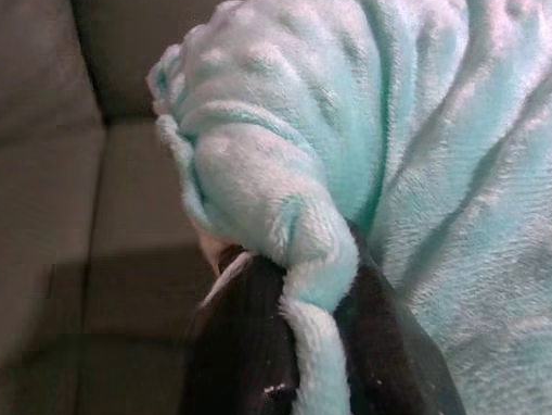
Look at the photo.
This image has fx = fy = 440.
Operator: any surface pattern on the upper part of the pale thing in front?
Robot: small raised bumps
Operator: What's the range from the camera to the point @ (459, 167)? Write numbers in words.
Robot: ten centimetres
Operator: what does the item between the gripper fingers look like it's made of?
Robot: It looks like a soft, plush fleece-type fabric.
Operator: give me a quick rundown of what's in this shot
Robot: A pale aqua, fuzzy piece of fabric is bunched up, with a twisted fold running down between the gripper's dark fingers. Behind it on the left is a dim grey-brown padded surface with seams, likely a couch. A thin pale strand also sticks out to the left of the fingers.
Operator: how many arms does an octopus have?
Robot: An octopus has eight arms.
